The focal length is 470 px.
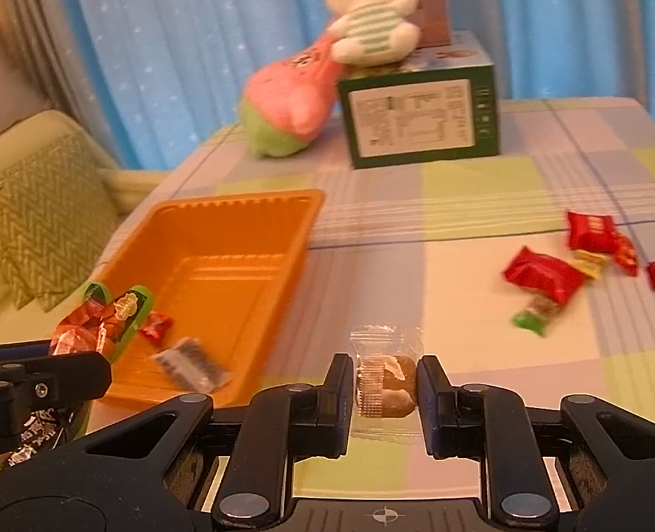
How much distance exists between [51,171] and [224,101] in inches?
21.20

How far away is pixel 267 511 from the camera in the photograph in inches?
2.29

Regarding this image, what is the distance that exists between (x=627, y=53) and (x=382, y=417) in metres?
0.843

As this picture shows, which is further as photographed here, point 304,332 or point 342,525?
point 304,332

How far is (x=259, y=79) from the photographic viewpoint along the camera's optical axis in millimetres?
712

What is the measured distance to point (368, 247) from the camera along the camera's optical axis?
51.2cm

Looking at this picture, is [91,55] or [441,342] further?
[91,55]

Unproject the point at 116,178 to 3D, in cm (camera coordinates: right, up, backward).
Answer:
(-66.0, 26.2, -138.1)

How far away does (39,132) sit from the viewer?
4.187ft

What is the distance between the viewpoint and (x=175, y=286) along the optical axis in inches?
20.94

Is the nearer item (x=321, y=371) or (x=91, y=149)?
(x=321, y=371)

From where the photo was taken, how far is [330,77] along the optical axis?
2.337 feet

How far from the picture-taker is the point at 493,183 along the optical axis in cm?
55.8

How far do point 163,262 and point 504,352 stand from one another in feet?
1.259

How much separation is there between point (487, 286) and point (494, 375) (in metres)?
0.104

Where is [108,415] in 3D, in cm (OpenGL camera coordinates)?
(-20.1, -13.4, -39.1)

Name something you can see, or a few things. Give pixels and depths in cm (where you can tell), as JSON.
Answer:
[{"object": "clear-wrapped brown snack", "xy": [389, 380]}, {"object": "tray", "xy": [258, 218], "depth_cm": 52.2}]

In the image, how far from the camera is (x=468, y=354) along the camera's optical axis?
0.371 m
